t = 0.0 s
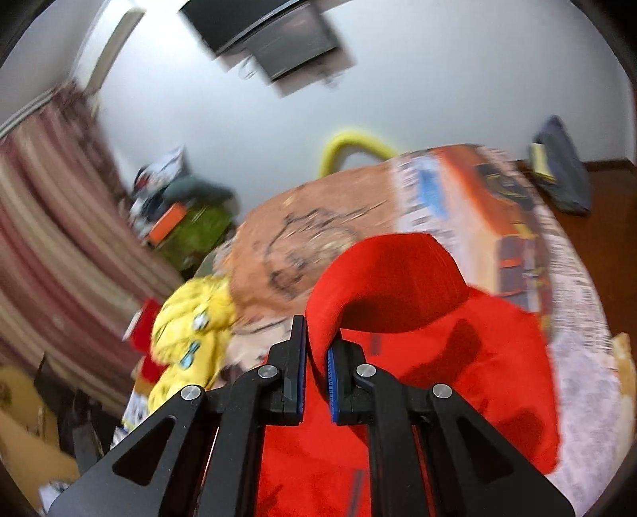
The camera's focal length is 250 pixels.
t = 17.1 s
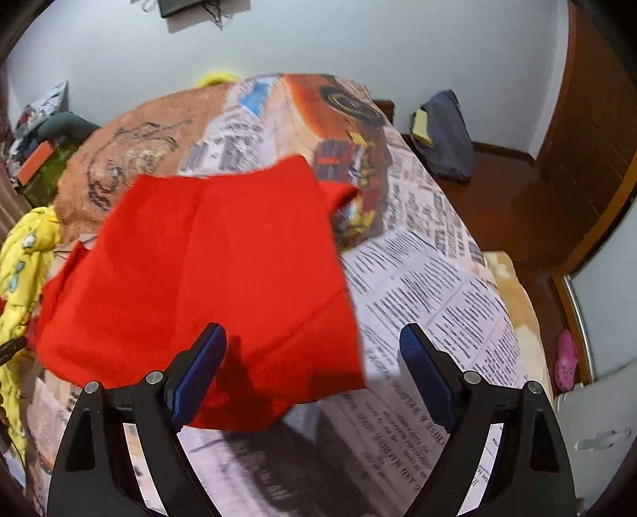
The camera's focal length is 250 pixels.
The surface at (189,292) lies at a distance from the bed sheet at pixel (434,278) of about 19.1 centimetres.
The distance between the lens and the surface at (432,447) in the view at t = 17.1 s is 10.6 centimetres.
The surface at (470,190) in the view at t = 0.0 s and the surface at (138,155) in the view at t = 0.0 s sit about 210.0 centimetres from each other.
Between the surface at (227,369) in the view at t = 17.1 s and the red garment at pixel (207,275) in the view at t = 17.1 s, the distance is 6.7 centimetres.
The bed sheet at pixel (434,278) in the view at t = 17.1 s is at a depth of 18.8 centimetres.
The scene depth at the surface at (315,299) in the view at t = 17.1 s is 13.7 centimetres.
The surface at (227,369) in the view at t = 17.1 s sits 12.1 centimetres from the camera.
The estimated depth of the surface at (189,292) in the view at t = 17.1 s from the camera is 15.1 centimetres.
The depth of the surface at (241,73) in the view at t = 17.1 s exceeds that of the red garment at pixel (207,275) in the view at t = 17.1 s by 72.9 centimetres.
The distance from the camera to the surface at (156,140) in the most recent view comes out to 38.5 centimetres.
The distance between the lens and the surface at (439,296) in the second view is 17.6 centimetres.
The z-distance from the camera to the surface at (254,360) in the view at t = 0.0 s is 50.6 centimetres.
